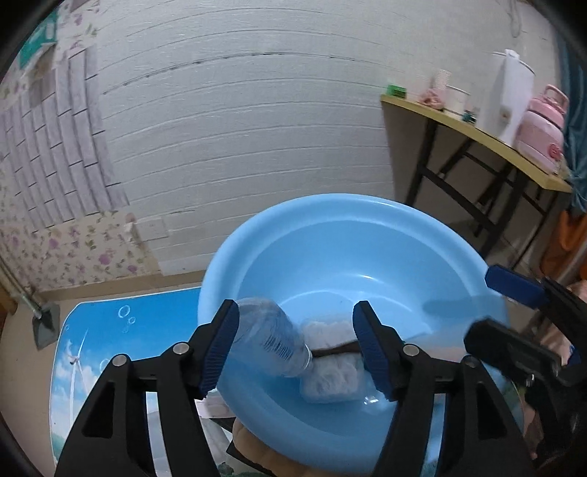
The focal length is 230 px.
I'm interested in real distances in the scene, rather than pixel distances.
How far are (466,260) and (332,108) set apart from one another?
61.2 cm

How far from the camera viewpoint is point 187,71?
1.364 feet

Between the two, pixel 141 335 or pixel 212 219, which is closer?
pixel 141 335

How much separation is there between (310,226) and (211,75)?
21.21 inches

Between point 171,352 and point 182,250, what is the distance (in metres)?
0.840

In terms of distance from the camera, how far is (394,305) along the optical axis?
24.0cm

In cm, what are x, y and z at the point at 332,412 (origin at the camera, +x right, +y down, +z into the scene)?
(3.2, 14.1, 15.0)

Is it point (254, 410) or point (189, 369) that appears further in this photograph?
point (254, 410)

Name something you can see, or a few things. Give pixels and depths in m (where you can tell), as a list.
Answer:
- wooden side table [477,132]
- white packet [332,378]: 0.157 m
- clear pill bottle [273,339]
- light-blue basin [367,224]: 0.250 m

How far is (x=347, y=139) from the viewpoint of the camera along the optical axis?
0.684 metres

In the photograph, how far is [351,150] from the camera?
2.354 ft

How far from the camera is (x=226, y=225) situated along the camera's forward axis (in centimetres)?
79.2

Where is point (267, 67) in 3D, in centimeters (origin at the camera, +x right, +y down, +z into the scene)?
(-7.6, -48.7, 47.3)

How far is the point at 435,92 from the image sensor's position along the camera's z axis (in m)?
0.465

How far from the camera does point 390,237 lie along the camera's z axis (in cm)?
24.5

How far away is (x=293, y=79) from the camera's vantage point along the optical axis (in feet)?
1.685

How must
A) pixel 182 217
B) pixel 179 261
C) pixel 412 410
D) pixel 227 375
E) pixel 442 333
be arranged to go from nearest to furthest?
pixel 412 410, pixel 227 375, pixel 442 333, pixel 182 217, pixel 179 261

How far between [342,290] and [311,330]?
3.24 inches
